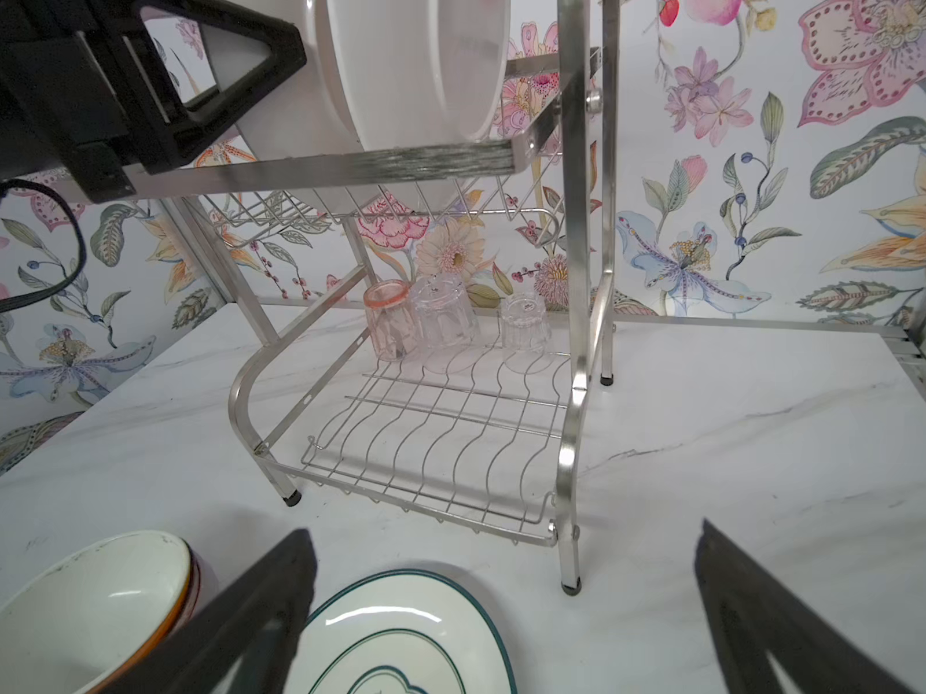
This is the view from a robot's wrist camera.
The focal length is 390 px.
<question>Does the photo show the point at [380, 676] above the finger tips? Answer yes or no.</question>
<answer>no</answer>
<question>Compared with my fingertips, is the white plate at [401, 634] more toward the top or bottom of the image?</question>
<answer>bottom</answer>
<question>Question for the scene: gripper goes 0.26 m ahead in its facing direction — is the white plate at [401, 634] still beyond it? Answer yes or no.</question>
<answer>no</answer>
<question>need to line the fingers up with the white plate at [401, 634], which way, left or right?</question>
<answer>left</answer>
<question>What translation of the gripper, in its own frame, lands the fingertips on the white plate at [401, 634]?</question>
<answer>left: 0.077 m, down: 0.259 m, forward: 0.115 m</answer>
